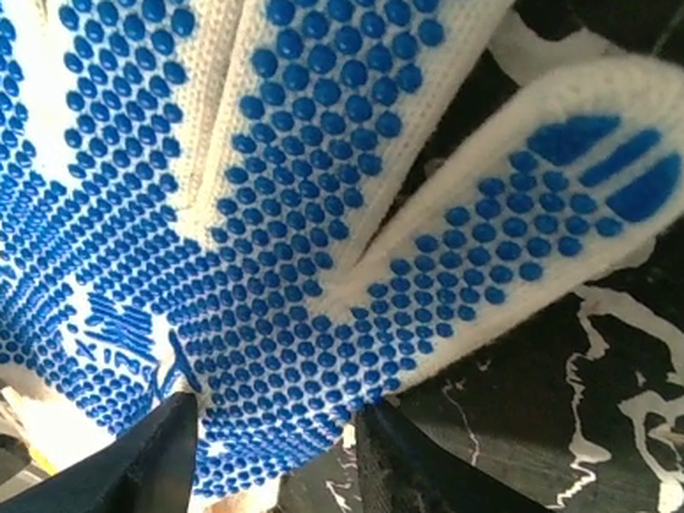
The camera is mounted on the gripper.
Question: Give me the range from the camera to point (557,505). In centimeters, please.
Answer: 14.2 centimeters.

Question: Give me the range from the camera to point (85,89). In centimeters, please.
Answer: 10.3 centimeters.

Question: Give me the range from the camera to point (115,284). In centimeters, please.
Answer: 13.8 centimeters.

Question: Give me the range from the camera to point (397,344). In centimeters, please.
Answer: 11.5 centimeters.

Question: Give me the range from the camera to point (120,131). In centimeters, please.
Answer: 10.6 centimeters.

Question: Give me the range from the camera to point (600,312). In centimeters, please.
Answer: 10.1 centimeters.

